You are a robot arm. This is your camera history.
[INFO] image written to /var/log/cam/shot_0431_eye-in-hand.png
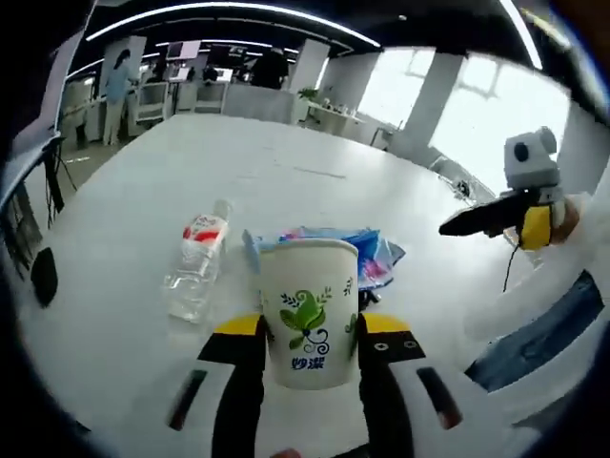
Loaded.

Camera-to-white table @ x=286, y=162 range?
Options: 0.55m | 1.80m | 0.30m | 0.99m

0.55m

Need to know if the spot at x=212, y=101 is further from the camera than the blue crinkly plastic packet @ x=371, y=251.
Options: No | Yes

Yes

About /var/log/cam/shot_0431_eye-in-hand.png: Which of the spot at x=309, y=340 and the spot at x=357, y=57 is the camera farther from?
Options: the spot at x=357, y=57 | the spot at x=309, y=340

the spot at x=357, y=57

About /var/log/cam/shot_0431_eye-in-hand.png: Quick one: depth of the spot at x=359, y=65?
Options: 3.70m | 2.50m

3.70m

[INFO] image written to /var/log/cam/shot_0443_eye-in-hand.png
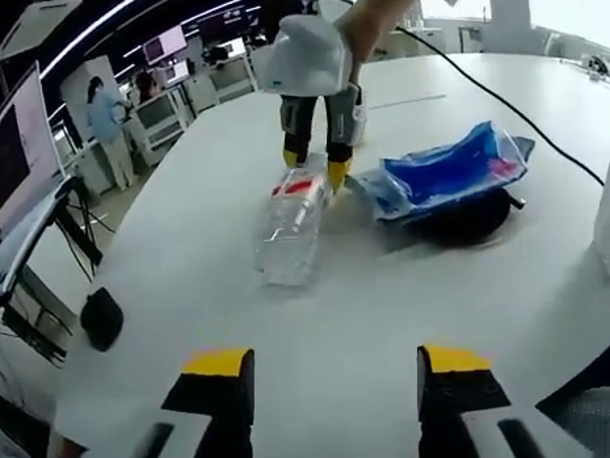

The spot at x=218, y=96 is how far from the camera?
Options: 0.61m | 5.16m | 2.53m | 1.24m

2.53m

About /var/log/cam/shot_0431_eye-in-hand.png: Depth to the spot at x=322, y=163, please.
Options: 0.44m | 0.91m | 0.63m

0.63m

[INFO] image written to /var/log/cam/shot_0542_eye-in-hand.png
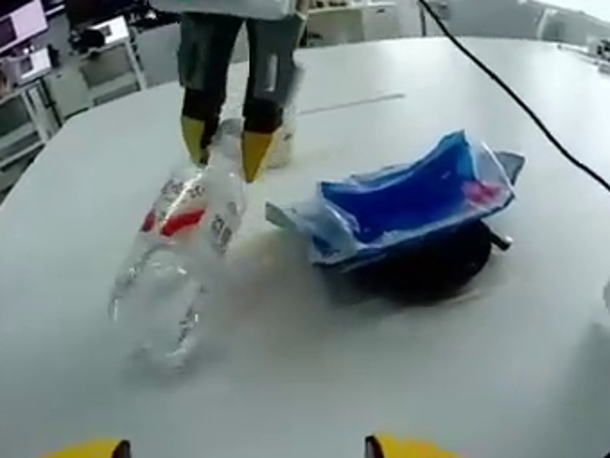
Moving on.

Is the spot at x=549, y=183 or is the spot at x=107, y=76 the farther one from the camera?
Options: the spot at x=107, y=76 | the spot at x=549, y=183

the spot at x=107, y=76

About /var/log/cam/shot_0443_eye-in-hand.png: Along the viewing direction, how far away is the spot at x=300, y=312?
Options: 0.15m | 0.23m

0.23m

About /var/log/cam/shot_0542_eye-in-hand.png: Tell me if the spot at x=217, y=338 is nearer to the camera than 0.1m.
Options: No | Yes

No

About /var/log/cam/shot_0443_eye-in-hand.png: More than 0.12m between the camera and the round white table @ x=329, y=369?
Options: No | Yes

Yes

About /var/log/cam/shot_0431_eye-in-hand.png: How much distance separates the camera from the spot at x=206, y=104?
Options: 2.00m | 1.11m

2.00m

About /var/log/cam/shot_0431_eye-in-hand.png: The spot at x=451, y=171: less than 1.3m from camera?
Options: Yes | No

No

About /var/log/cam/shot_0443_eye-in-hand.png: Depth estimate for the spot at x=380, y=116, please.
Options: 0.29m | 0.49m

0.49m

